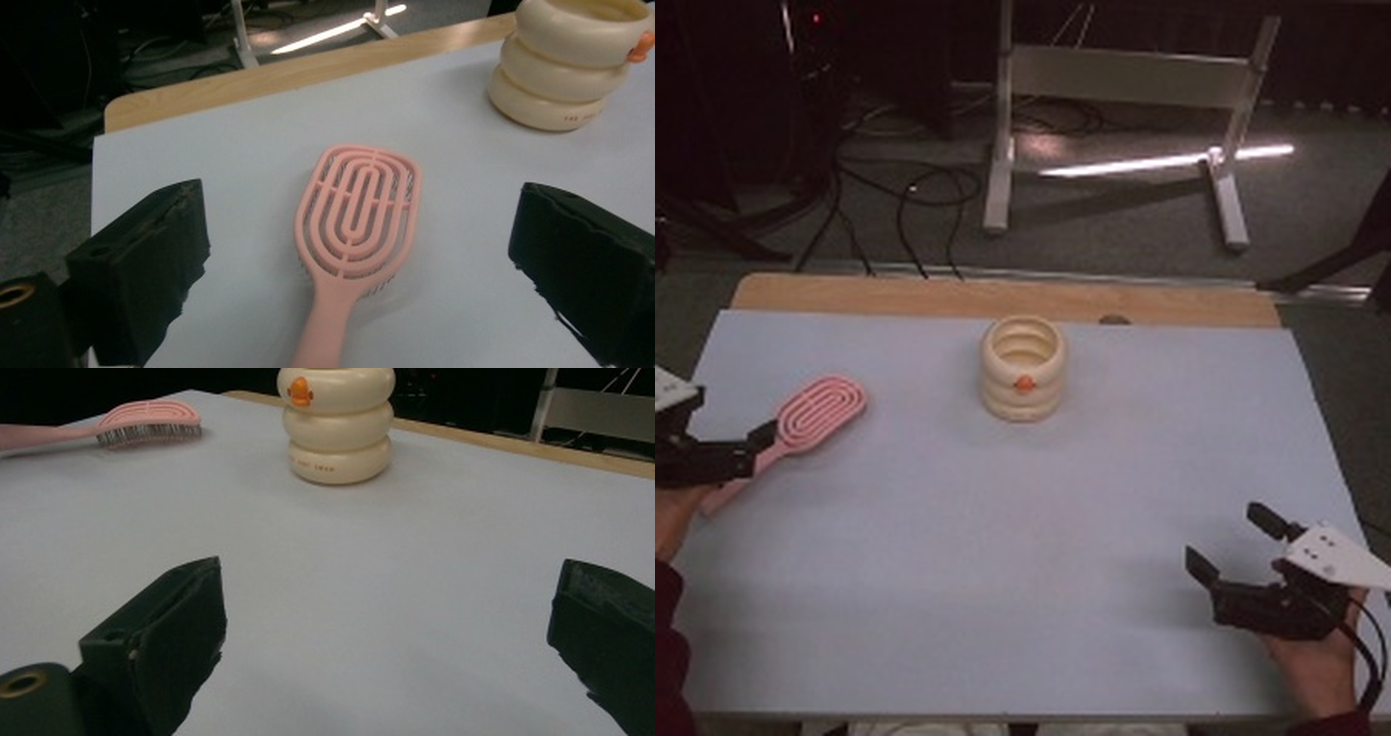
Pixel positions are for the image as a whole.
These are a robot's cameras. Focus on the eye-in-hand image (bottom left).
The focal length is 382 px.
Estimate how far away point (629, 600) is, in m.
0.07
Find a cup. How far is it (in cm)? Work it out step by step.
Pixel: (337, 417)
Endpoints: (282, 418), (393, 418)
Span in the image = 393 - 282 = 111 px
Physical span ≈ 9.7 cm
Depth = focal length × physical span / span in the image = 382 × 9.7 / 111 = 33.4 cm
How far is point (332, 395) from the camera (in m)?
0.30
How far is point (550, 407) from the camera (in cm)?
152.2
